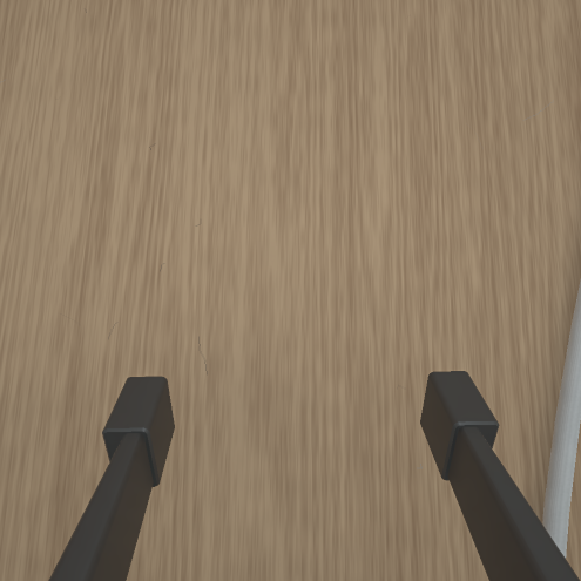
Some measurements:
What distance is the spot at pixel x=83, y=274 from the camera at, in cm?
The camera is 14.7 cm from the spot at pixel x=83, y=274.
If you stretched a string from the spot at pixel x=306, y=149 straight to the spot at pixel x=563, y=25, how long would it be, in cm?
They're about 11.7 cm apart.
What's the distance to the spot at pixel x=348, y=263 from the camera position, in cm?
Roughly 15.2 cm.
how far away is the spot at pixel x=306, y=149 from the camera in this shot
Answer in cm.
About 15.8 cm.
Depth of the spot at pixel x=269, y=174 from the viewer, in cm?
About 15.6 cm.
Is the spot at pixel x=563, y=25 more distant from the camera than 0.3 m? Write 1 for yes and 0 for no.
0
